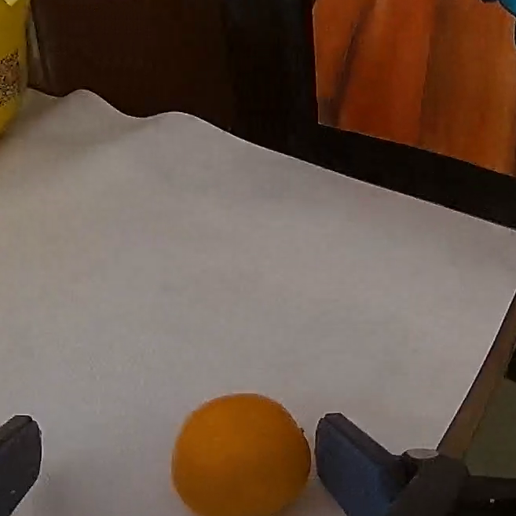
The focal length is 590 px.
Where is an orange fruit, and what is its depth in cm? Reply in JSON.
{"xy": [241, 458], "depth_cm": 13.6}
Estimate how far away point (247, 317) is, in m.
0.211
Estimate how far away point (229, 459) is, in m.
0.137
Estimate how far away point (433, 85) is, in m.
0.454
